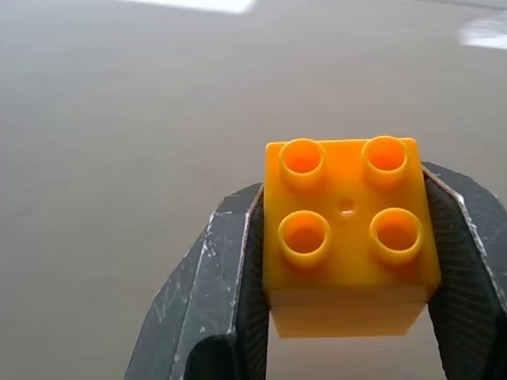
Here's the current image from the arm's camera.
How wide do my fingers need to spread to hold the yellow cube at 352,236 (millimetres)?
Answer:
31 mm.
